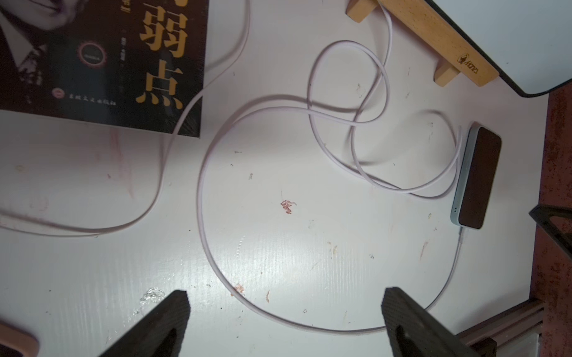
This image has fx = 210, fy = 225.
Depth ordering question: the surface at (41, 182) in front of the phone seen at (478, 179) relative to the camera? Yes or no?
yes
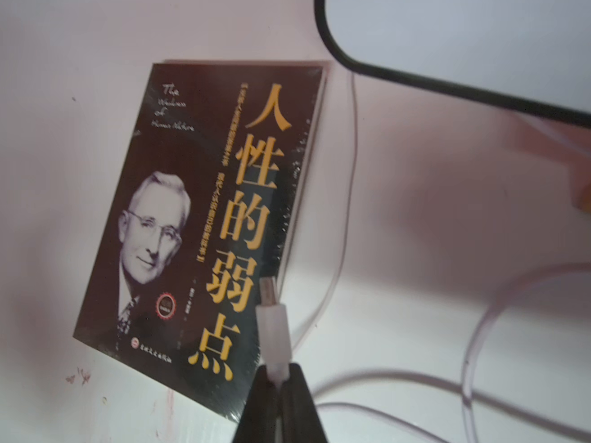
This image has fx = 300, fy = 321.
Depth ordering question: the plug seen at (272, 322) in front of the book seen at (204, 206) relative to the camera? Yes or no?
yes
